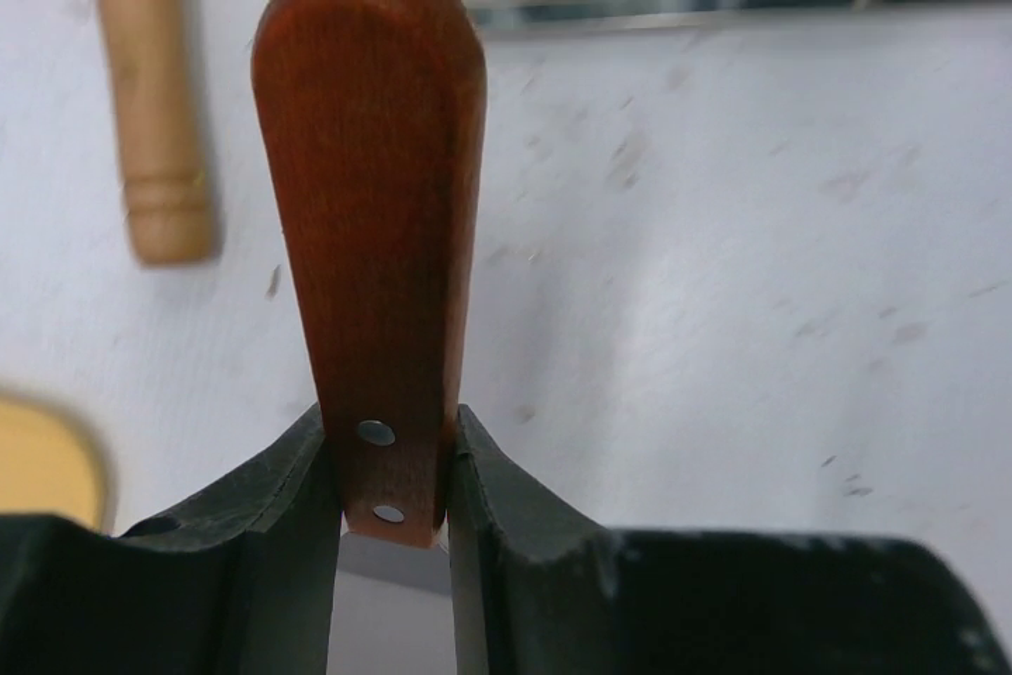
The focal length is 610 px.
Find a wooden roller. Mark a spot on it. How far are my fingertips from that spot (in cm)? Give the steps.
Where the fingertips would meet: pixel (397, 414), depth ≈ 14.9 cm
Wooden roller: pixel (170, 231), depth ≈ 21.3 cm
Ahead = object depth − fingertip depth = 21.3 − 14.9 = 6.4 cm
Right of the fingertips ≈ -8.2 cm
Down from the fingertips ≈ -5.7 cm
Distance = √(ahead² + right² + down²) = √(6.4² + (-8.2)² + (-5.7)²) = 11.9 cm
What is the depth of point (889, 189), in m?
0.219
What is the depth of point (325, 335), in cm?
9.4
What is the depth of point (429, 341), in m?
0.090
